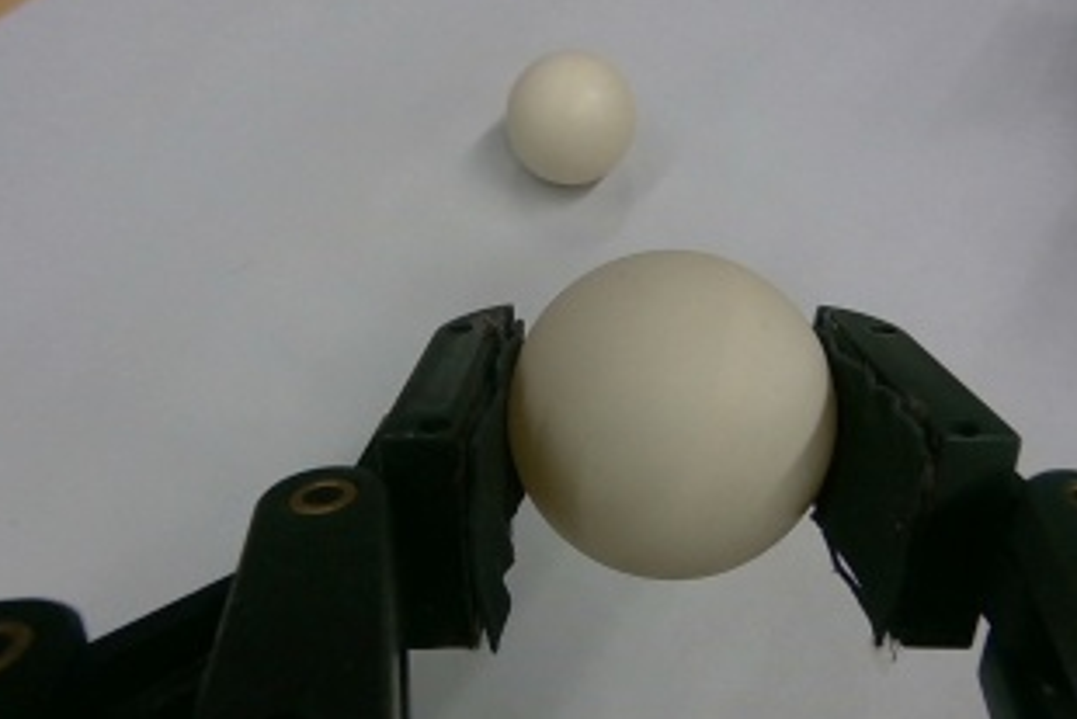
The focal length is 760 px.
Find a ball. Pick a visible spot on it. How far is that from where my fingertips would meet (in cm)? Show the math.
Where the fingertips would meet: pixel (658, 395), depth: about 11.4 cm
Ball: pixel (571, 102), depth: about 21.8 cm
Forward = object depth - fingertip depth = 21.8 - 11.4 = 10.4 cm
Right of the fingertips: about -1.6 cm
Down from the fingertips: about -7.8 cm
Distance = sqrt(forward^2 + right^2 + down^2) = sqrt(10.4^2 + (-1.6)^2 + (-7.8)^2) = 13.1 cm
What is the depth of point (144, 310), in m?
0.22
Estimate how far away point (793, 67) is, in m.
0.28
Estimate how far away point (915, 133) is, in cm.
26.5
